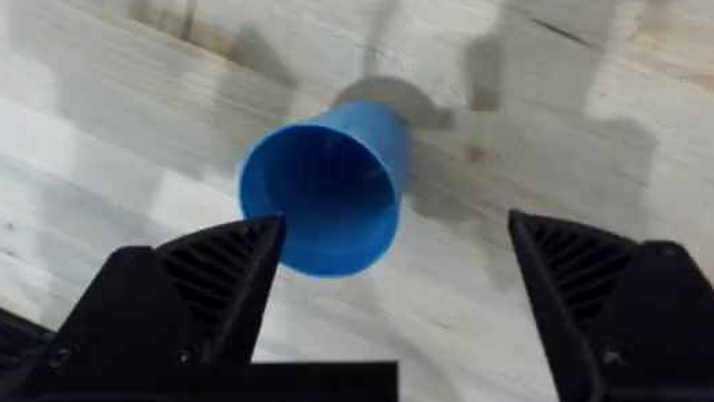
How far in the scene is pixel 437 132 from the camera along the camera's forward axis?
0.306 metres

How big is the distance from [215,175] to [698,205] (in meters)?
0.313

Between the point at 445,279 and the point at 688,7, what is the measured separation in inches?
8.51

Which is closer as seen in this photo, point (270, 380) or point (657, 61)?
point (270, 380)

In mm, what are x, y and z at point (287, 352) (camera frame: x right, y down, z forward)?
(-55, 120, 406)

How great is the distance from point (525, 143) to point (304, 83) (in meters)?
0.143

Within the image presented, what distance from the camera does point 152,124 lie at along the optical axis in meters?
0.355

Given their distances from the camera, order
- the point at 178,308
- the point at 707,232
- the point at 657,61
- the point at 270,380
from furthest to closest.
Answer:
the point at 707,232 → the point at 657,61 → the point at 178,308 → the point at 270,380

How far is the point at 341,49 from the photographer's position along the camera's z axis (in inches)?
11.85

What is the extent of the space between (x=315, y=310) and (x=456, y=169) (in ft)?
0.513

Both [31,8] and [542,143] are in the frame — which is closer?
[542,143]

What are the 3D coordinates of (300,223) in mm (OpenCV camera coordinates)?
(-30, 12, 270)

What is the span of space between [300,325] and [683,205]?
277 mm

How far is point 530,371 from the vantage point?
0.357 m

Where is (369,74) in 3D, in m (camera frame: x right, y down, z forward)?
(0.008, -0.078, 0.303)

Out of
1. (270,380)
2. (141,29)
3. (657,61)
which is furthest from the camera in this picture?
(141,29)

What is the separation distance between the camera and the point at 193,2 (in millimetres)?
314

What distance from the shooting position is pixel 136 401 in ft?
0.387

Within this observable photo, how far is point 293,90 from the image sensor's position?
0.319 m

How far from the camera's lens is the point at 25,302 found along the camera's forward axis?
45.7 centimetres

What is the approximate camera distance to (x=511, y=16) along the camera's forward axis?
0.270 metres

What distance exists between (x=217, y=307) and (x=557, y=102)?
0.222m

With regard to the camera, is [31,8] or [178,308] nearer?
[178,308]
